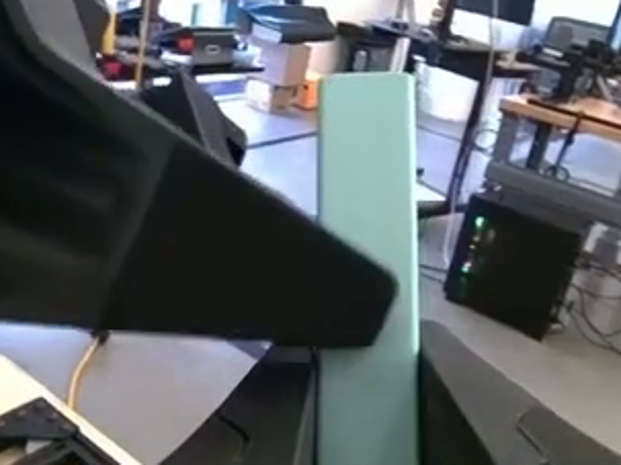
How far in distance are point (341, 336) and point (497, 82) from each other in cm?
381.6

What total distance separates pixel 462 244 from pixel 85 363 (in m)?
1.807

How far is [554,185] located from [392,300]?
315.1 centimetres

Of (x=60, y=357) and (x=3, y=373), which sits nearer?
(x=3, y=373)

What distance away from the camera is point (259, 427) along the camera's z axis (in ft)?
0.233

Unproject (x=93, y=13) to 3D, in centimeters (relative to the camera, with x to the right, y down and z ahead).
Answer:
(-4.0, -4.0, 12.0)

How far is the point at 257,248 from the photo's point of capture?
0.088 m

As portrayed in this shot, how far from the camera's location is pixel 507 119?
315.5 centimetres

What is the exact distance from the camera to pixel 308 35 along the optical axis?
4785 millimetres

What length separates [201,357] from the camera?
2.375m

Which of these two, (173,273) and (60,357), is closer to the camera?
(173,273)

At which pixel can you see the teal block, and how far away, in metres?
(367, 168), 0.103 metres

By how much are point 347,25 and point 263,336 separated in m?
5.262

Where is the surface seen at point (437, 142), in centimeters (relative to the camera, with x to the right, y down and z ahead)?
(79.3, -56.3, 419.7)

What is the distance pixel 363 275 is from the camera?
0.312 ft

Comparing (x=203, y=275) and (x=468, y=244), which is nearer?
(x=203, y=275)

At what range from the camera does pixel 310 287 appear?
90 millimetres

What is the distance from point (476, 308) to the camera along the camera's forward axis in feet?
10.211
